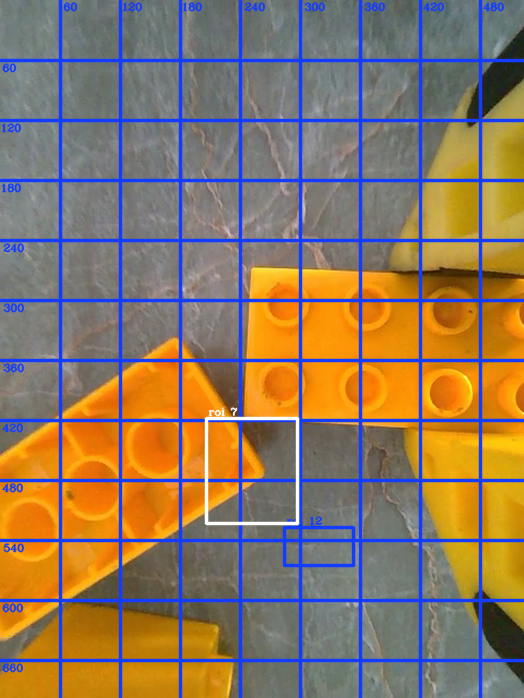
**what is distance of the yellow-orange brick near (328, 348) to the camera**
Around 8.7 cm

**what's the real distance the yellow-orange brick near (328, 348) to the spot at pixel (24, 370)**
Around 7.8 cm

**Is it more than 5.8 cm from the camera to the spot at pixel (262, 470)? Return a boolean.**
True

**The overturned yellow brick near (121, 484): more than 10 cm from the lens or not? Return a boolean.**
False

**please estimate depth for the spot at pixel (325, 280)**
Around 8.8 cm

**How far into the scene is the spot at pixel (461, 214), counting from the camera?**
Around 7.1 cm

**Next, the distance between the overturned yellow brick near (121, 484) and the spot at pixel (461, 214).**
Around 8.0 cm

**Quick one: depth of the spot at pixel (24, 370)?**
Around 11.0 cm

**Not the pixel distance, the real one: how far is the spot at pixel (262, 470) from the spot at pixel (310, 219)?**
Around 6.0 cm

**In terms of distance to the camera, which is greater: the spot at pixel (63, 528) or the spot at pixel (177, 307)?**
The spot at pixel (177, 307)

